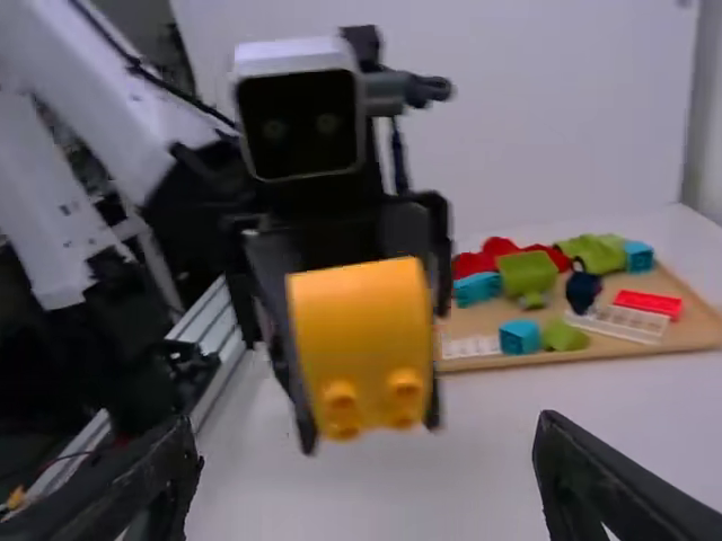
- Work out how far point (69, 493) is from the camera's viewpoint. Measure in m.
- Around 0.062m.
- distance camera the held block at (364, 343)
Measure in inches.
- I'd estimate 4.0in.
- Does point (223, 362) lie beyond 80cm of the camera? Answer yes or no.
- no
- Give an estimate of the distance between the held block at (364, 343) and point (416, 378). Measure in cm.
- Close to 1.6cm.
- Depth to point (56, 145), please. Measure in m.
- About 0.337m.
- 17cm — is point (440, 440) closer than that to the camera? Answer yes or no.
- no
